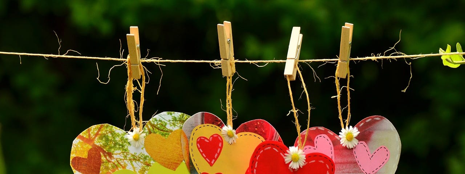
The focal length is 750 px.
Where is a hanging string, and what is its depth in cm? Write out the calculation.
Position in the image: (308, 107)
Endpoints: (298, 68), (302, 148)
Size in the image = sqrt((302 - 298)**2 + (148 - 68)**2) = 80 px
Real size ~ 10.4 cm
Distance from the camera = focal length * real size / size in the image = 750 * 10.4 / 80 = 97.5 cm
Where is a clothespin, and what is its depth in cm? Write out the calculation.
Position in the image: (345, 49)
Endpoints: (341, 77), (348, 23)
Size in the image = sqrt((348 - 341)**2 + (77 - 23)**2) = 54 px
Real size ~ 7.1 cm
Distance from the camera = focal length * real size / size in the image = 750 * 7.1 / 54 = 98.6 cm
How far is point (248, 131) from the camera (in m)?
1.02
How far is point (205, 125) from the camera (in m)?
1.04
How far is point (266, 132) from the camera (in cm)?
102.3
